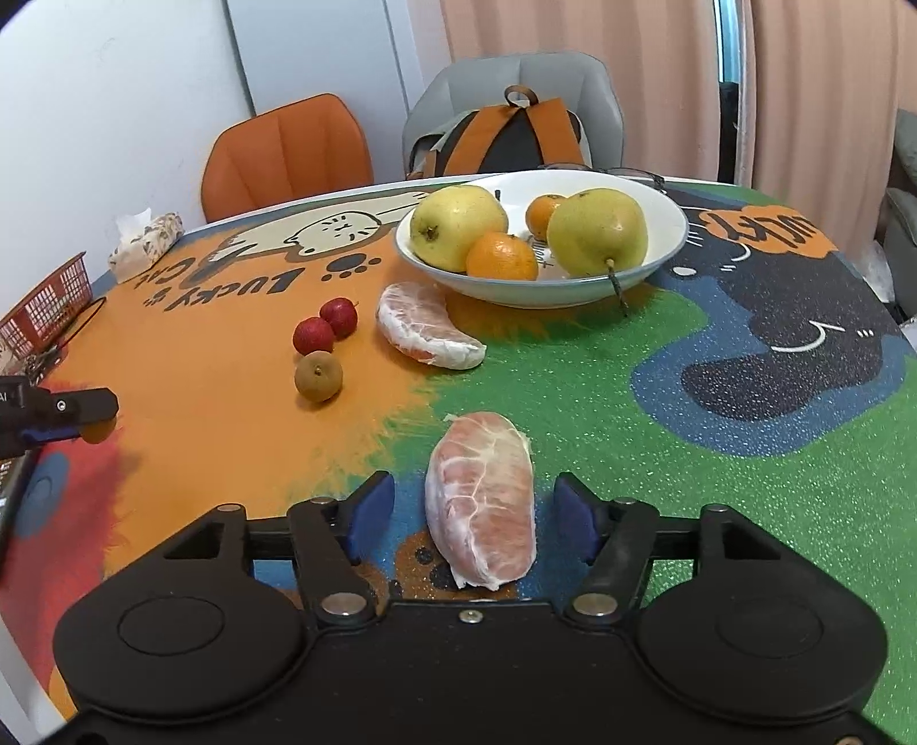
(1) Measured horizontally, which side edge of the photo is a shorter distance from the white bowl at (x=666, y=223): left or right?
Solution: right
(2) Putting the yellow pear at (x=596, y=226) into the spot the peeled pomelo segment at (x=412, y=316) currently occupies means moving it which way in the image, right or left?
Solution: left
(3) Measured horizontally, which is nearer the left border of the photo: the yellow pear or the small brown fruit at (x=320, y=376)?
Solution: the small brown fruit
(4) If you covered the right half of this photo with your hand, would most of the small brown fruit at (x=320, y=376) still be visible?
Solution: yes
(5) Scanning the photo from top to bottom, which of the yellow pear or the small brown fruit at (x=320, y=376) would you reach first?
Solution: the yellow pear
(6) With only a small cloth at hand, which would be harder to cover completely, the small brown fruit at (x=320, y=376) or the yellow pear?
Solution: the yellow pear
